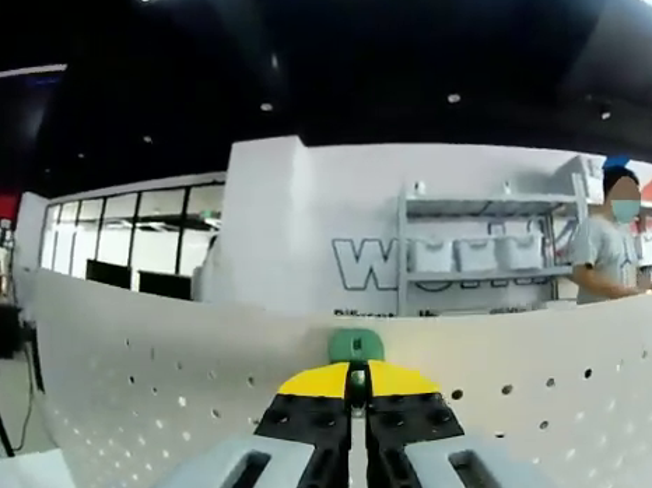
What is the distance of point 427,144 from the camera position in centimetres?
266.8

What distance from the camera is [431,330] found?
126 millimetres

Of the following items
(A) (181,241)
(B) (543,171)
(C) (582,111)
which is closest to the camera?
(C) (582,111)

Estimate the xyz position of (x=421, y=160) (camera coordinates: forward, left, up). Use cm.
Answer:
(264.5, -90.9, 80.1)

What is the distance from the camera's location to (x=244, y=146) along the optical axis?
9.445ft

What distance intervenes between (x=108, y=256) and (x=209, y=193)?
2300 millimetres

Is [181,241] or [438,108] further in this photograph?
[181,241]

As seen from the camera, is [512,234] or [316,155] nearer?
[512,234]

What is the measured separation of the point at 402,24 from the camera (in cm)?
147.8

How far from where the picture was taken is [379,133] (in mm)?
2655

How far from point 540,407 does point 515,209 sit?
100.71 inches

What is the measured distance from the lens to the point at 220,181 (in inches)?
142.60

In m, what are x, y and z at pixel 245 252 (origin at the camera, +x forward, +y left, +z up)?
(2.649, 0.738, -0.082)

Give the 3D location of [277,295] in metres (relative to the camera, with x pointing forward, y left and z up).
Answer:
(2.530, 0.422, -0.450)

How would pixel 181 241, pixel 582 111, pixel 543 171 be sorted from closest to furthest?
pixel 582 111, pixel 543 171, pixel 181 241

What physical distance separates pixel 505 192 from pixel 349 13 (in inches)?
67.08

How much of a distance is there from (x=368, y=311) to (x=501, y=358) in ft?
8.197

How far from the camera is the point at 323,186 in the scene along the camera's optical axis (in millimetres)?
2838

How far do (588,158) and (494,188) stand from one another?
3.335 feet

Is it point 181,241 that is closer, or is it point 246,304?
point 246,304

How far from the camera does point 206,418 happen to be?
144 millimetres

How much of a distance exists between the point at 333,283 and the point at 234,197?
1.258 metres

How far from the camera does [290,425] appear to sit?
0.066m
